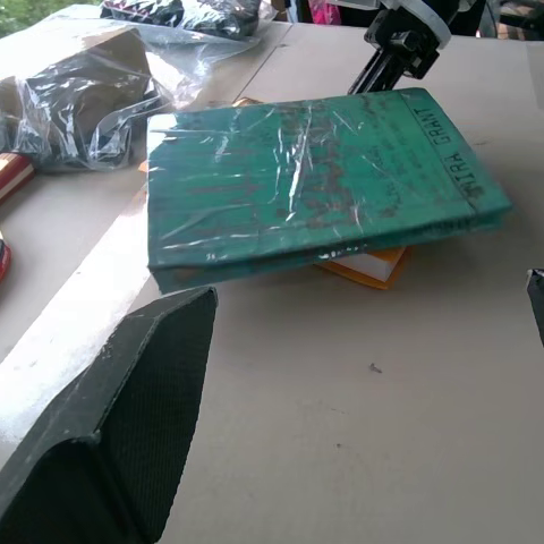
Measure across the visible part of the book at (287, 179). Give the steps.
Actual span ≈ 22.3 cm
Edge pixels: (147, 207), (468, 145)
Span in the image = √((468 − 147)² + (207 − 145)²) = 327 px
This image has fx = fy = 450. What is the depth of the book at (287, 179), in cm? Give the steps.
Depth = focal length × actual span ÷ span in the image = 450 × 22.3 ÷ 327 = 30.7 cm
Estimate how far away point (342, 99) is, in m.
0.36
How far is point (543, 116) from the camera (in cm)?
47.3
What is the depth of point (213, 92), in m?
0.53
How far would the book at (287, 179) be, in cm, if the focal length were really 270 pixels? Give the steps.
Depth = focal length × actual span ÷ span in the image = 270 × 22.3 ÷ 327 = 18.4 cm
